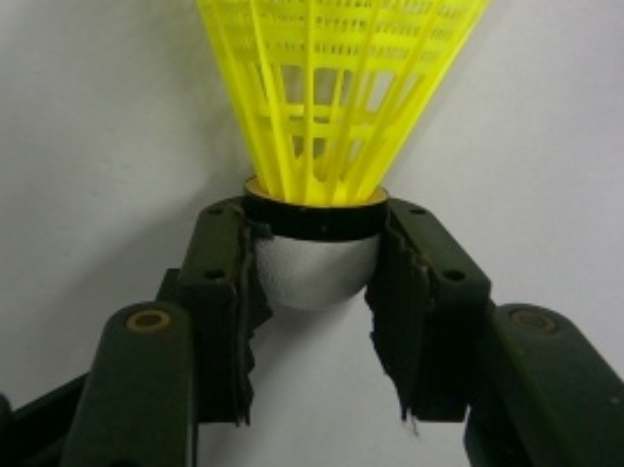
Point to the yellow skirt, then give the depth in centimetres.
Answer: column 342, row 50, 7.1cm
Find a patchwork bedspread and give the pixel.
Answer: The camera can't see the patchwork bedspread from here.
